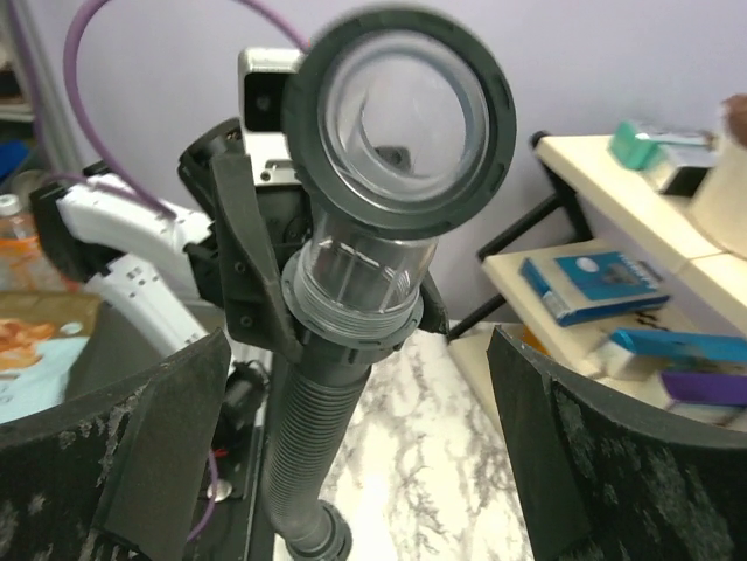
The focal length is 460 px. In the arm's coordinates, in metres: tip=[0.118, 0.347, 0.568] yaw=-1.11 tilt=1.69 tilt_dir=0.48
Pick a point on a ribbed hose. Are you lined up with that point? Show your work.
Ribbed hose: pixel (315, 411)
Going straight down, the gripper lands: below the image
Gap right in the image ≈ -0.010 m
Gap up in the image ≈ 0.038 m
Image right, in the arm's axes = (cos(yaw), sin(yaw)) = (cos(-1.11), sin(-1.11)) = (0.445, -0.896)
Image up, in the arm's axes = (-sin(yaw), cos(yaw)) = (0.896, 0.445)
Move = gap right × image right + gap up × image up = -0.010 × (0.445, -0.896) + 0.038 × (0.896, 0.445) = (0.030, 0.026) m
Target = tip + move = (0.118, 0.347) + (0.030, 0.026) = (0.148, 0.373) m
Length of the move = √(0.030² + 0.026²) = 0.040 m
Lined up (within 0.02 m)? 0.040 ≥ 0.02, so no
